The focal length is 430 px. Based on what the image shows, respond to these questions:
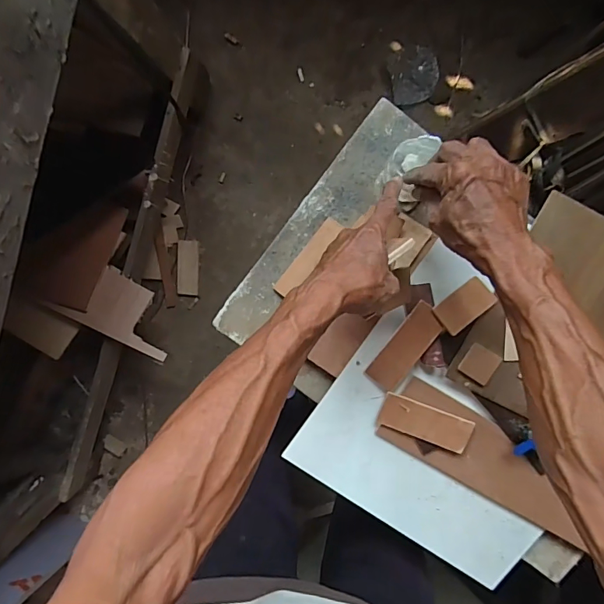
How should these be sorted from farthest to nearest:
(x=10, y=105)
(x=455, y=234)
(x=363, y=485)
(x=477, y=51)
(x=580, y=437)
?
(x=477, y=51) → (x=363, y=485) → (x=10, y=105) → (x=455, y=234) → (x=580, y=437)

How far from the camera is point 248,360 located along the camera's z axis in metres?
0.31

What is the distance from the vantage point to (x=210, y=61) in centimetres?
104.5

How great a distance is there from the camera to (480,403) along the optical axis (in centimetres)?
52.0

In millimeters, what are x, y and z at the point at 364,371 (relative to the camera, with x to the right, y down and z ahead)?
(76, 85, 532)

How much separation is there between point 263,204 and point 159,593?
3.122 feet

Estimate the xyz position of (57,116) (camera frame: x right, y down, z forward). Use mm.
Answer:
(-486, -368, 863)

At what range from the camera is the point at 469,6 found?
986 millimetres

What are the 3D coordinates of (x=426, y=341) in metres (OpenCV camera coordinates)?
(0.144, 0.045, 0.501)

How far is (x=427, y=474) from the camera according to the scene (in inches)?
21.62

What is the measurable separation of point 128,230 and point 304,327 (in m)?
0.78

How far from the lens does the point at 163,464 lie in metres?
0.26

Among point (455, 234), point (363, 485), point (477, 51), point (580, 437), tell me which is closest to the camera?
point (580, 437)

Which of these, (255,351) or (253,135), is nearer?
(255,351)

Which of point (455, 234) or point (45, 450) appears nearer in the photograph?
point (455, 234)

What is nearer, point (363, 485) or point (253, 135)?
point (363, 485)

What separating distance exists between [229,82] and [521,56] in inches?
27.23

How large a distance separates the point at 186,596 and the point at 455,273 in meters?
0.45

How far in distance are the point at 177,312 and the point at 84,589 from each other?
0.94 m

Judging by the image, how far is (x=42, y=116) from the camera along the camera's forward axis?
1.713 feet

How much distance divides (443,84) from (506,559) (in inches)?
38.23

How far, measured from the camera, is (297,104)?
1.06 m

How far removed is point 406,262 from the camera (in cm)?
52.4
